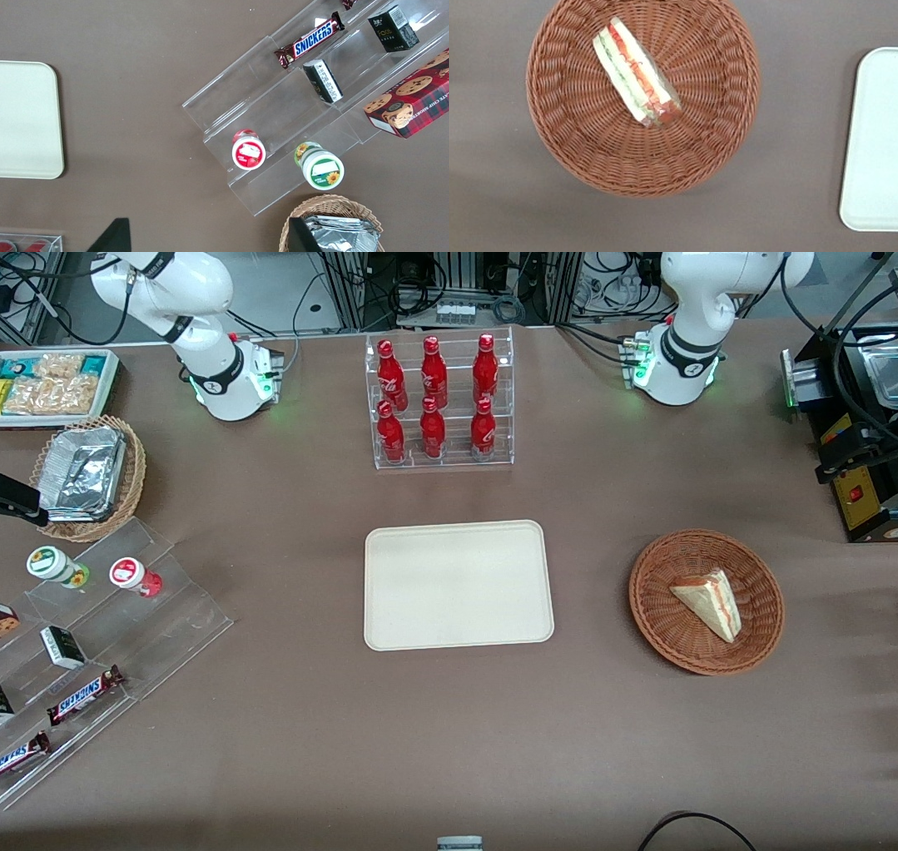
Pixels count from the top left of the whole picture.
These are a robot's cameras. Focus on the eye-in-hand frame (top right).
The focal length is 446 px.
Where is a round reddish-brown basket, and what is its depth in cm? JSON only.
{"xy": [570, 126], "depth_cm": 60.8}
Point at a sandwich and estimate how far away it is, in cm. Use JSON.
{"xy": [635, 73], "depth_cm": 50.9}
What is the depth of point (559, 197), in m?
0.65
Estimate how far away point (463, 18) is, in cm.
59.5
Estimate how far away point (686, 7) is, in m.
0.57
